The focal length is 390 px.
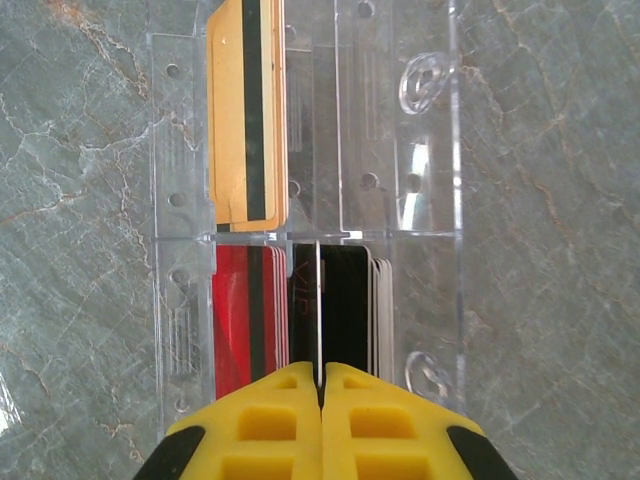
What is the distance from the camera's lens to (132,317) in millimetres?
184

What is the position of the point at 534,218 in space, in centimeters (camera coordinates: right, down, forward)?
(12.6, -1.1, 23.3)

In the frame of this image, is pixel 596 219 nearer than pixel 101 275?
No

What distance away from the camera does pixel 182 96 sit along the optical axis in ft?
0.616

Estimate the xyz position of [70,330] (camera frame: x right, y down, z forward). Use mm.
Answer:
(-116, 43, 178)

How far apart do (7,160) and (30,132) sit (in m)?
0.016

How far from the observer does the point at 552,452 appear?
0.777ft

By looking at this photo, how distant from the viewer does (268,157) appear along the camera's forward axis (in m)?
0.115

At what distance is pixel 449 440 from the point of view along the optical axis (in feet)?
0.196

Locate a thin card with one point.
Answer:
(318, 301)

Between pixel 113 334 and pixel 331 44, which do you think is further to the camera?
pixel 331 44

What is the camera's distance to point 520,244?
9.10 inches

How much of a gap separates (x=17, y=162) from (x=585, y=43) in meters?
0.319

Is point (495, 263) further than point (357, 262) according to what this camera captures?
Yes

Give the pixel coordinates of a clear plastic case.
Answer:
(181, 150)

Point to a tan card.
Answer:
(228, 111)

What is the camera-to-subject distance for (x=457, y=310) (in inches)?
8.60

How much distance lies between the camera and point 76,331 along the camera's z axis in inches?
7.03

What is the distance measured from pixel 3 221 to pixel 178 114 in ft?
0.296

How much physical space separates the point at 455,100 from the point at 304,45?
9.0cm
